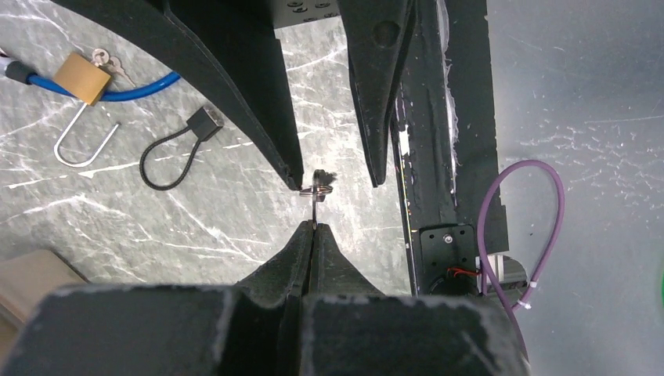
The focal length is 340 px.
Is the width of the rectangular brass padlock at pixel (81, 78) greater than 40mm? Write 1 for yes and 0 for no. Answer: 1
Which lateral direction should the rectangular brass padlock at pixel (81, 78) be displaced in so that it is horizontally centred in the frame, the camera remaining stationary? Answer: right
